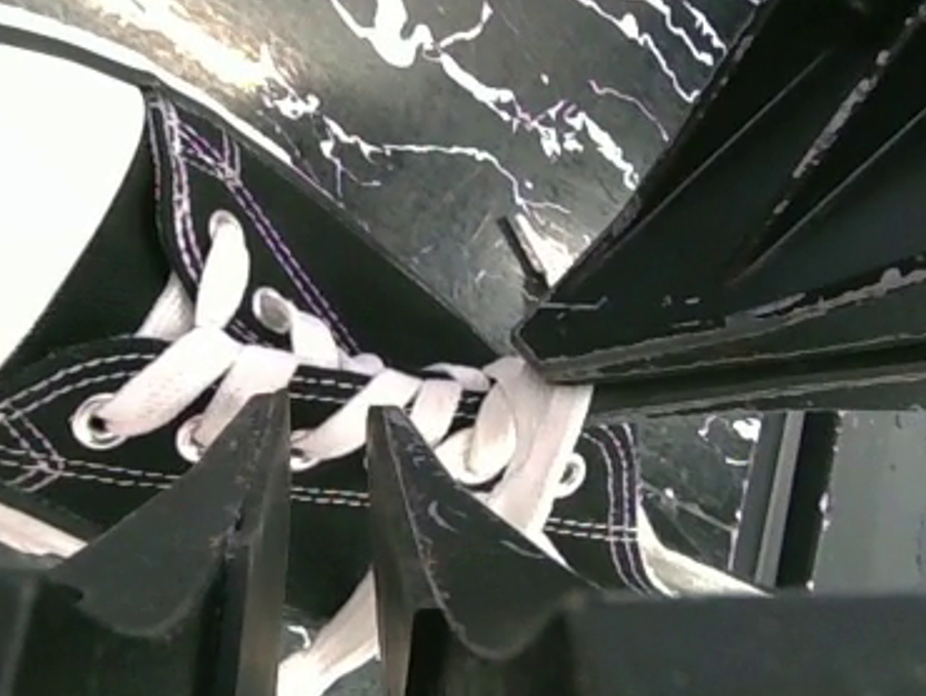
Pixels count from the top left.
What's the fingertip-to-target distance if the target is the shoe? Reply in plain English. The gap between the jaw tips and the shoe is about 2.1 inches.
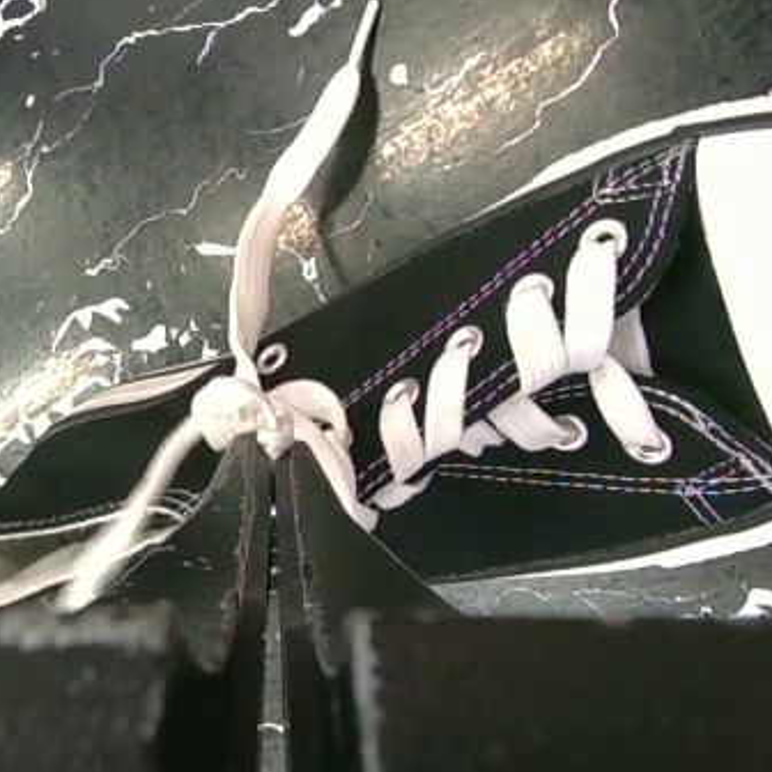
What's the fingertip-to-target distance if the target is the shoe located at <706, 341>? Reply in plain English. The gap between the jaw tips and the shoe located at <706, 341> is about 3.3 inches.
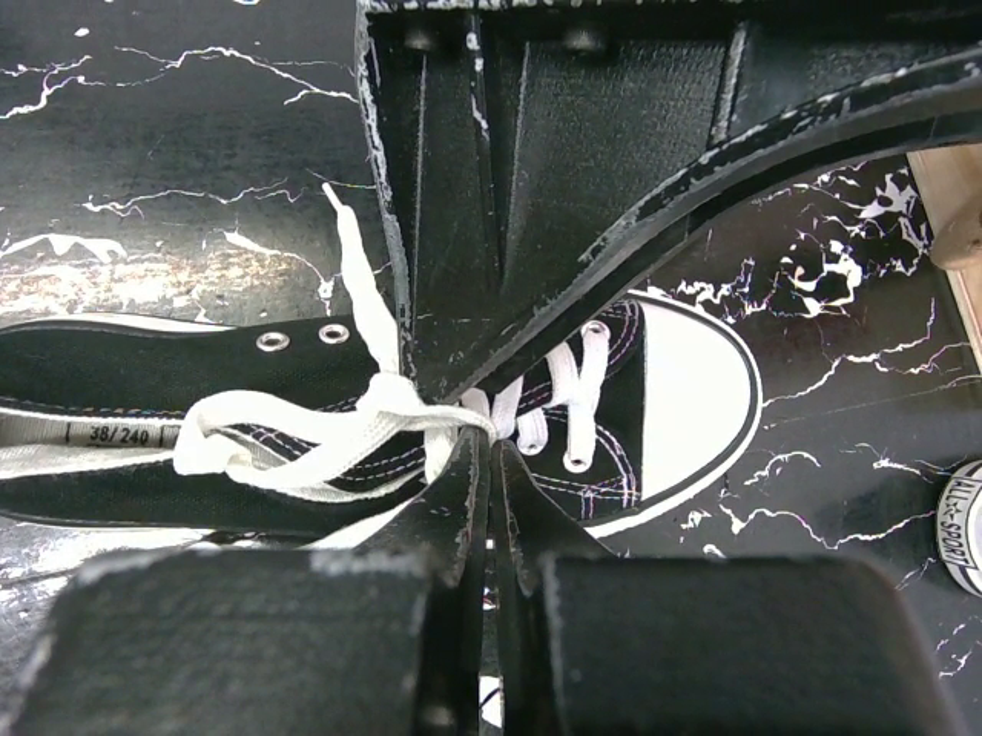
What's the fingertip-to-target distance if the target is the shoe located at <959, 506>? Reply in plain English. The gap between the jaw tips and the shoe located at <959, 506> is about 9.5 inches.
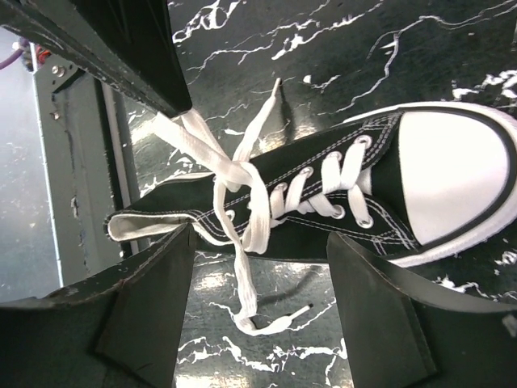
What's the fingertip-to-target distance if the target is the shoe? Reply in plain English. The gap between the jaw tips and the shoe is about 3.2 inches.
